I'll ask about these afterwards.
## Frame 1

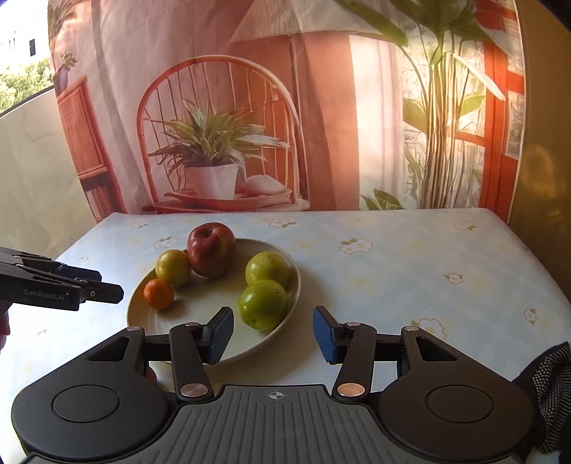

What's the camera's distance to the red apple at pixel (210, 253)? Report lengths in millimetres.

approx. 294mm

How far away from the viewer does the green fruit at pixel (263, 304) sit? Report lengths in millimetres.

approx. 229mm

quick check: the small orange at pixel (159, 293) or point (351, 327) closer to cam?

point (351, 327)

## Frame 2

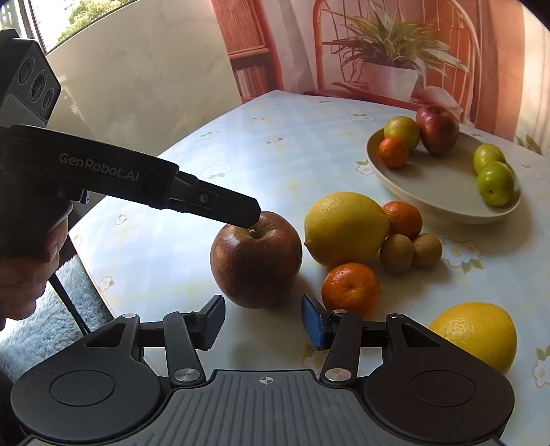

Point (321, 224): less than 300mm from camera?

yep

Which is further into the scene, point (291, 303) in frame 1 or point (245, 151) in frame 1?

point (245, 151) in frame 1

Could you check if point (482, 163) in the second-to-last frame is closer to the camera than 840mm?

yep

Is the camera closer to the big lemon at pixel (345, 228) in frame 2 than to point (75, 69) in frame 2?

yep

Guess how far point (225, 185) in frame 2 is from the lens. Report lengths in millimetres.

approx. 310mm

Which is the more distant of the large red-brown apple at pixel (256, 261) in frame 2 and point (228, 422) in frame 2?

the large red-brown apple at pixel (256, 261) in frame 2

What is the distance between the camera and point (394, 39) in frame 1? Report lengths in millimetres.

approx. 332mm

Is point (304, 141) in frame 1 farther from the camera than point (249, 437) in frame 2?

yep

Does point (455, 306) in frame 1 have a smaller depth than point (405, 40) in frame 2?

yep

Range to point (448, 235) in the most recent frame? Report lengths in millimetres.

approx. 186mm

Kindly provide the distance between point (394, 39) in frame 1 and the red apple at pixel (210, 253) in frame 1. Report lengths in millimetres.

approx. 482mm

